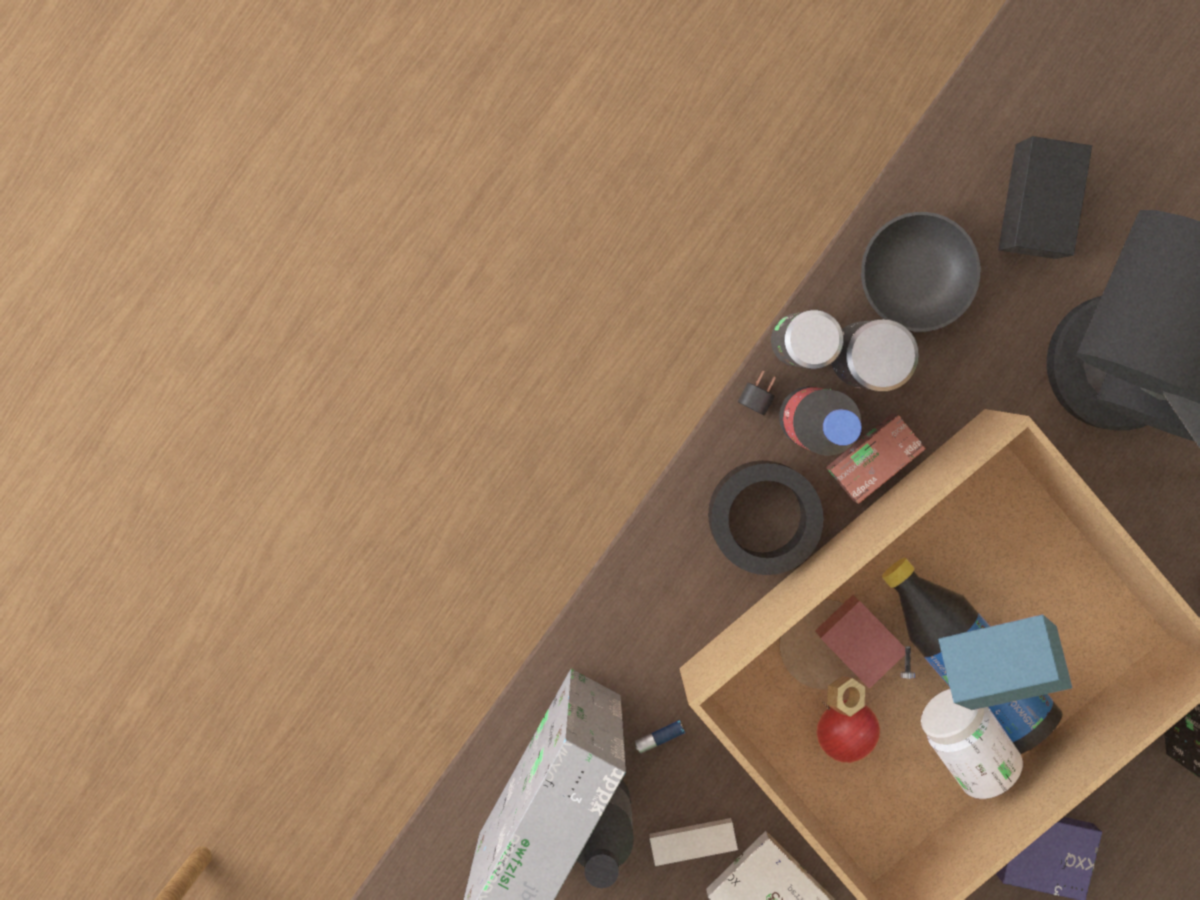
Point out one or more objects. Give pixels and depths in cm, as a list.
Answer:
- bowl (920, 271): 165.5 cm
- battery (659, 736): 167.3 cm

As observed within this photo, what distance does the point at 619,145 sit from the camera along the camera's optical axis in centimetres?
234.2

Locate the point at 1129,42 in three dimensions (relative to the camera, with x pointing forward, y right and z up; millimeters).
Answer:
(1645, 520, 401)

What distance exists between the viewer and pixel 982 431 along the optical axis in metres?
1.586

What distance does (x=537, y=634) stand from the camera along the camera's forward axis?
2.385 metres

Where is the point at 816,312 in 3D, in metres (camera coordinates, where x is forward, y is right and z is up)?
(1.530, 0.198, 0.126)

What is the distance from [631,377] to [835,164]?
41.3 centimetres

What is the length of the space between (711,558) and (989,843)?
0.379 meters

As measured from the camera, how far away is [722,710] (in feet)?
5.465

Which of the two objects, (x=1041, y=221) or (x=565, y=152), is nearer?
(x=1041, y=221)

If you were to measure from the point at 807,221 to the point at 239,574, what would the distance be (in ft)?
3.102

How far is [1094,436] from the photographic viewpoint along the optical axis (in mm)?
1669

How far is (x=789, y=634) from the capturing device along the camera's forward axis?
5.492ft

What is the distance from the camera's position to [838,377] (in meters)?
1.665

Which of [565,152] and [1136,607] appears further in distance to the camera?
[565,152]

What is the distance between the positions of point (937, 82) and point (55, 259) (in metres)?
1.260

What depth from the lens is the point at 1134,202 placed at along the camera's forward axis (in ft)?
5.430

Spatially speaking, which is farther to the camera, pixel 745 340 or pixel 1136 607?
pixel 745 340
